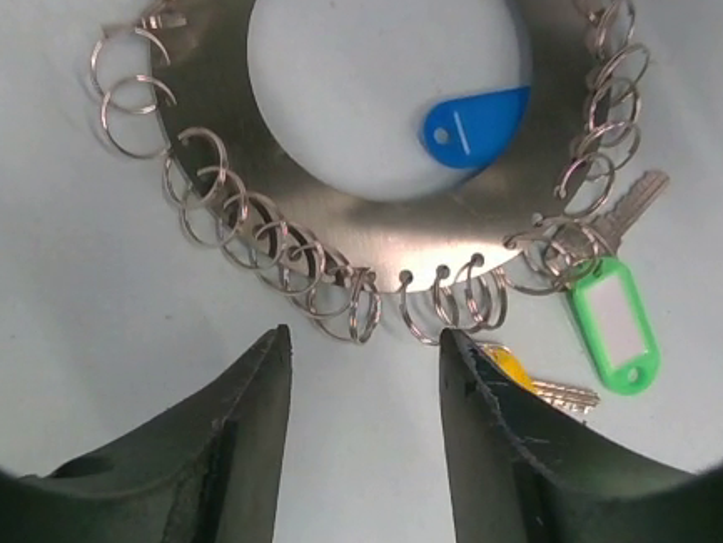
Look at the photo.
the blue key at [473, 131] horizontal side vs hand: right
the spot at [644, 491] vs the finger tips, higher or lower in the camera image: lower
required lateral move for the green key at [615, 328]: right
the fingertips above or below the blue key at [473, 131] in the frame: below
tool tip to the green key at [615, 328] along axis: 4 cm
